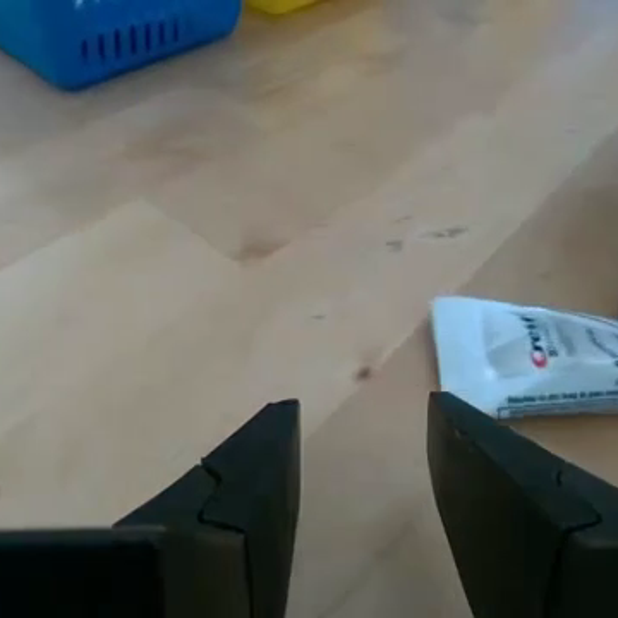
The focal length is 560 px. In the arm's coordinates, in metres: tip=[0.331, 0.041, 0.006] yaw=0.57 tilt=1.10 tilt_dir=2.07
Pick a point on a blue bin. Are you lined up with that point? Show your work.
Blue bin: pixel (81, 40)
Where the gripper would land if it went straight down: (344, 453)
Error right in the picture ≈ -0.093 m
Error up in the picture ≈ 0.148 m
Picture right, in the arm's axes = (cos(yaw), sin(yaw)) = (cos(0.57), sin(0.57)) = (0.842, 0.540)
Picture up, in the arm's axes = (-sin(yaw), cos(yaw)) = (-0.540, 0.842)
Move = error right * picture right + error up * picture up = -0.093 * (0.842, 0.540) + 0.148 * (-0.540, 0.842) = (-0.158, 0.074) m
New position = tip + move = (0.331, 0.041) + (-0.158, 0.074) = (0.173, 0.115) m
Length of the move = sqrt((-0.158)^2 + 0.074^2) = 0.174 m
Lined up (within 0.02 m)? 0.174 >= 0.02, so no
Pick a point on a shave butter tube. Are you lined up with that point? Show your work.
Shave butter tube: pixel (534, 361)
Where the gripper would land if it went straight down: (344, 453)
Error right in the picture ≈ 0.045 m
Error up in the picture ≈ 0.021 m
Picture right, in the arm's axes = (cos(yaw), sin(yaw)) = (cos(0.57), sin(0.57)) = (0.842, 0.540)
Picture up, in the arm's axes = (-sin(yaw), cos(yaw)) = (-0.540, 0.842)
Move = error right * picture right + error up * picture up = 0.045 * (0.842, 0.540) + 0.021 * (-0.540, 0.842) = (0.027, 0.042) m
New position = tip + move = (0.331, 0.041) + (0.027, 0.042) = (0.358, 0.083) m
Length of the move = sqrt(0.027^2 + 0.042^2) = 0.050 m
Lined up (within 0.02 m)? 0.050 >= 0.02, so no
